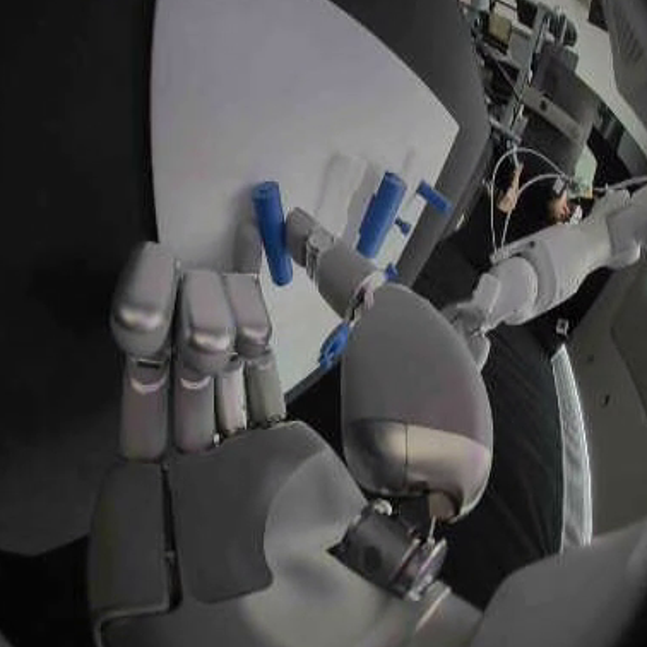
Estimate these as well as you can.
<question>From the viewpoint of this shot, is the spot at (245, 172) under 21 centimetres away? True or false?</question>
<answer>true</answer>
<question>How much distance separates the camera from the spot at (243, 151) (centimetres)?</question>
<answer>8.8 centimetres</answer>
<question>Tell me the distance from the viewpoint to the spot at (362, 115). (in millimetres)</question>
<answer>126 millimetres</answer>
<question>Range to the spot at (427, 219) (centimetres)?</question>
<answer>41.6 centimetres</answer>
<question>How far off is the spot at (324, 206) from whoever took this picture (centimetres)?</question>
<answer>15.7 centimetres</answer>
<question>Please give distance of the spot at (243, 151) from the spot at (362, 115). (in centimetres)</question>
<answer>8.7 centimetres</answer>
